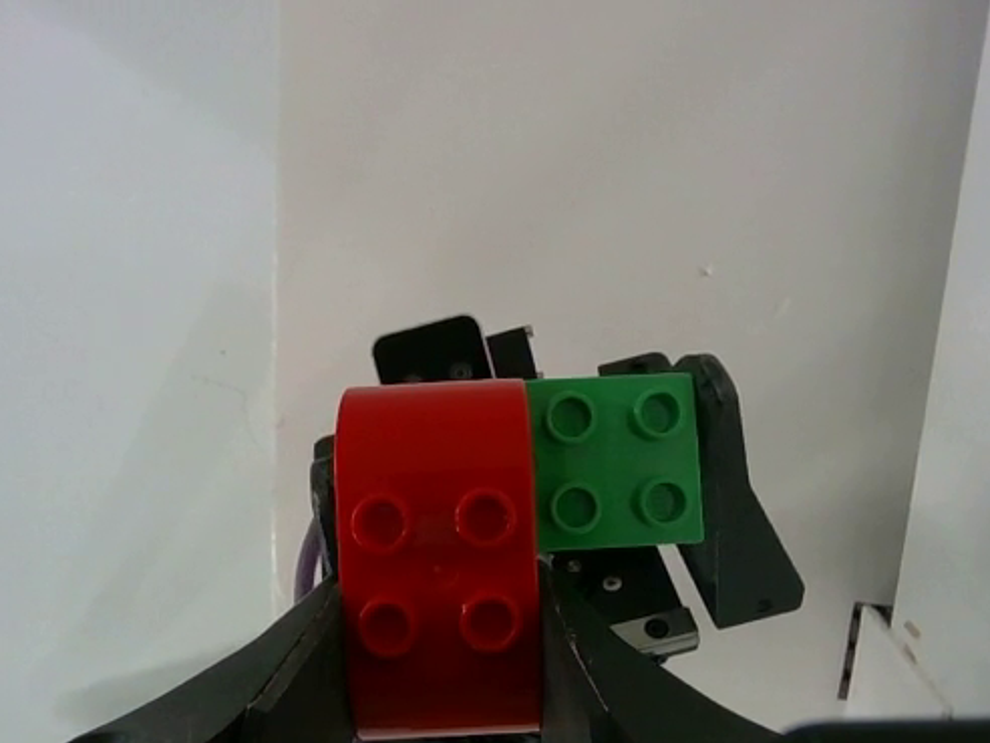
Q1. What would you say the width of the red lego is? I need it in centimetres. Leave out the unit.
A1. 3.1

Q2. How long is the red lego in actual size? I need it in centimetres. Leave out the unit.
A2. 5.7

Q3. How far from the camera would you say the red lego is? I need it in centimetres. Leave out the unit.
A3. 12.4

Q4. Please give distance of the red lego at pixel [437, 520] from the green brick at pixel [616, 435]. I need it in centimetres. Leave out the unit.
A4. 3.8

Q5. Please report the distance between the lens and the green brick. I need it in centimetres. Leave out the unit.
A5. 14.0

